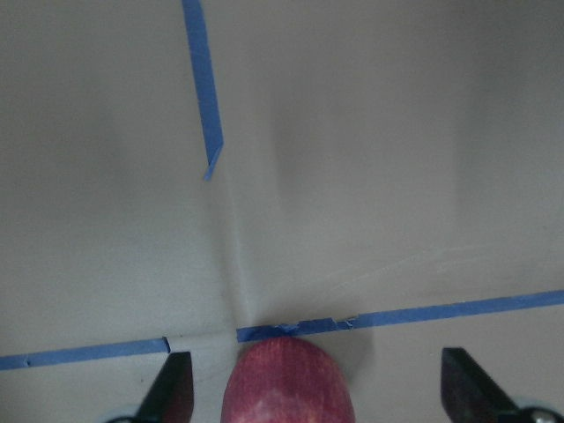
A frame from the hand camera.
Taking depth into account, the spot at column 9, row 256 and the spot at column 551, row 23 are 31.6 cm apart.
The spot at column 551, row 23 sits 20.4 cm from the camera.
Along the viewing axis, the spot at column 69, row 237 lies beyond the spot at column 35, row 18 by 3.4 cm.
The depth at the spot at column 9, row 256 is 23.3 cm.
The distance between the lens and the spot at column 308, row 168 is 22.3 cm.
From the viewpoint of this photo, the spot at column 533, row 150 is 22.3 cm away.
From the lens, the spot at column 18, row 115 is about 21.0 cm away.
